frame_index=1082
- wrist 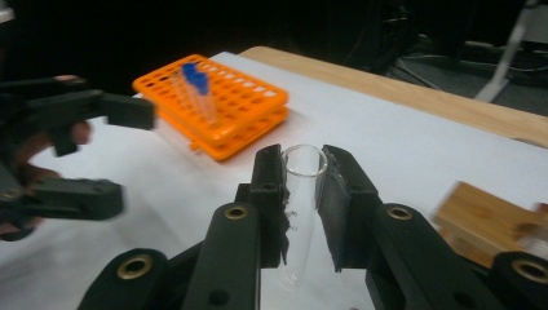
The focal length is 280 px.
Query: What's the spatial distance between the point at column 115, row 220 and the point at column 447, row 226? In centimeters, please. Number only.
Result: 30.6
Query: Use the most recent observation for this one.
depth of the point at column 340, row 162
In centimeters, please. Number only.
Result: 8.8
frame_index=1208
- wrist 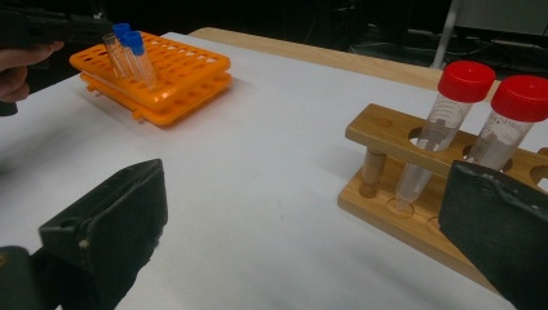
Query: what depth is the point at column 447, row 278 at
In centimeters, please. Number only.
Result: 18.7
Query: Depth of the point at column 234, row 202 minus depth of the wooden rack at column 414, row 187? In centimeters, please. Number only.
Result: 6.6
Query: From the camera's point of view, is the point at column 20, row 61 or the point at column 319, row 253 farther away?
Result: point at column 20, row 61
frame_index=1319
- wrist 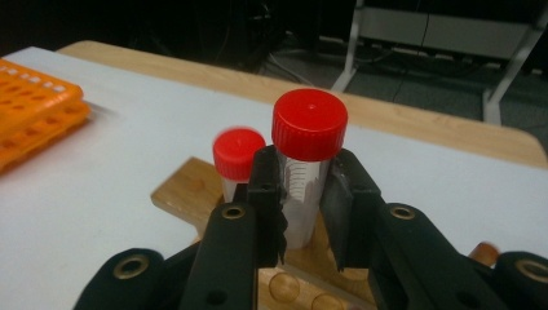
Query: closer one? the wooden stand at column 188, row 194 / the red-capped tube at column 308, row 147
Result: red-capped tube
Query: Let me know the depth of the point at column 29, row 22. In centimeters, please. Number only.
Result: 105.1
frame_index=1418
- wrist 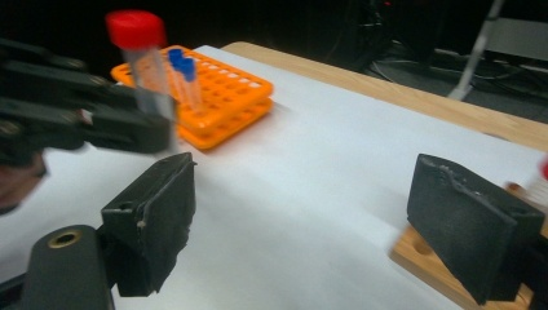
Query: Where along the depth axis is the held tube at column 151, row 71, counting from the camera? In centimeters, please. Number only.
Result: 13.6
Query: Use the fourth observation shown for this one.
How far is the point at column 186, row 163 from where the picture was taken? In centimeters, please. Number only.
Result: 8.7
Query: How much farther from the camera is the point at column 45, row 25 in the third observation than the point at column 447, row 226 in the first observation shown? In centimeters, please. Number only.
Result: 95.0
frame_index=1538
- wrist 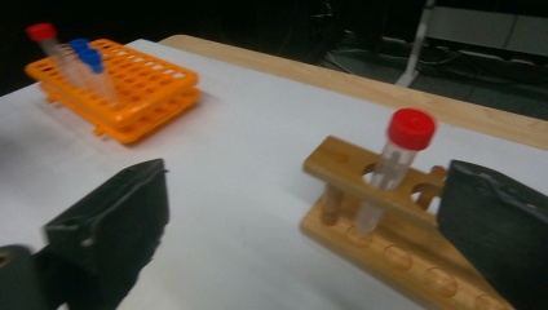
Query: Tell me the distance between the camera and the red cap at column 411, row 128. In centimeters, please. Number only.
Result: 12.9
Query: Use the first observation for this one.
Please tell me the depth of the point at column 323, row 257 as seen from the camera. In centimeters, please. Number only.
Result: 23.9
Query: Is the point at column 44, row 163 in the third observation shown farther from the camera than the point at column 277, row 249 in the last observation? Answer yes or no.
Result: yes
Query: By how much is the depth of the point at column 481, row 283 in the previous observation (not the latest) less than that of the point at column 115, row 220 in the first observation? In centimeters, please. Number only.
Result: 23.5
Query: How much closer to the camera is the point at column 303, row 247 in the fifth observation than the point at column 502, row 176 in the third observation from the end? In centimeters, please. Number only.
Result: 3.8
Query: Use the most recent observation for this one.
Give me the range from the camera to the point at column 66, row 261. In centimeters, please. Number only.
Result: 5.5
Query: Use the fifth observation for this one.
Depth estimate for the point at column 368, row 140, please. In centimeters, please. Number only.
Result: 32.1
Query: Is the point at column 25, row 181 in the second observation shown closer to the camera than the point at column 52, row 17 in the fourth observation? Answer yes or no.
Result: yes
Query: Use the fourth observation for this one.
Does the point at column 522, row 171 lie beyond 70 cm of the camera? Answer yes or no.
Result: no
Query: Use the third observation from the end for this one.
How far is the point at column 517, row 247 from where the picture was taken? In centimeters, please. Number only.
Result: 21.4
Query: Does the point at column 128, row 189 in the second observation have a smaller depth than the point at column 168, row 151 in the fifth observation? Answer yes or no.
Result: yes
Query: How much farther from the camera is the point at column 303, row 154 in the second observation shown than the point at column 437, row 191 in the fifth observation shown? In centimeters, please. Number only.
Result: 12.5
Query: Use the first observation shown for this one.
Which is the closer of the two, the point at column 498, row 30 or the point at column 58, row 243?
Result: point at column 58, row 243
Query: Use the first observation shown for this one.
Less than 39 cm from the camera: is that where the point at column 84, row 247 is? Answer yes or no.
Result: yes
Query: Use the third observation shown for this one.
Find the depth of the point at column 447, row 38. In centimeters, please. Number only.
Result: 136.5
